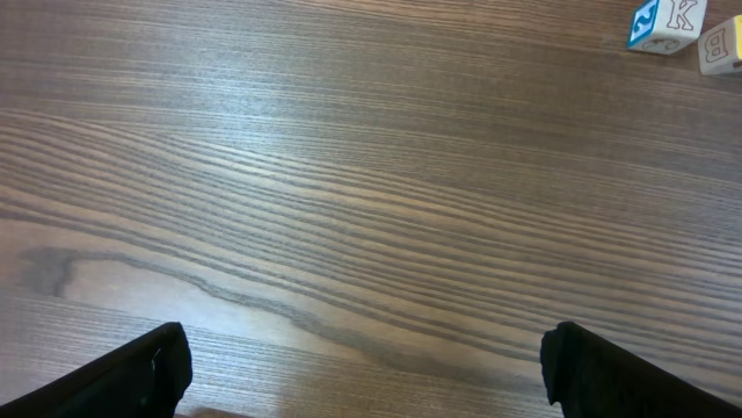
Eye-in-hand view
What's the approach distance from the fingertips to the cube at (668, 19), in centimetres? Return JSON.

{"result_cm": 21.0}

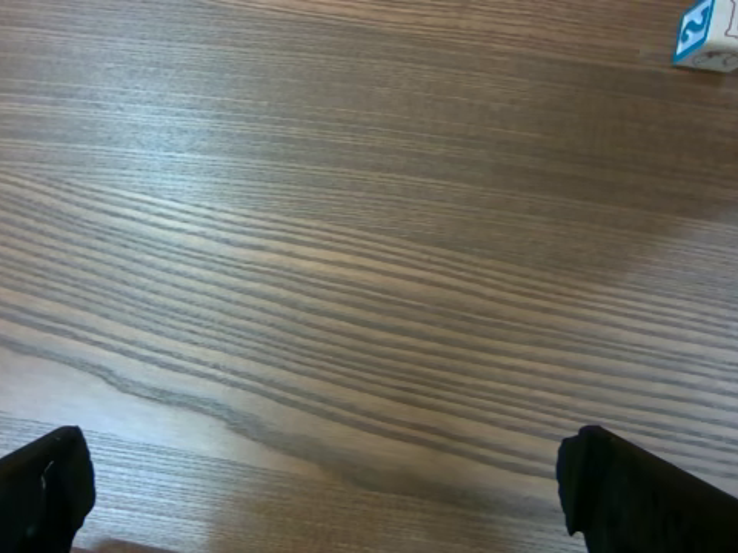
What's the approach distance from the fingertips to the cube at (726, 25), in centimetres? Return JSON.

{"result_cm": 21.0}

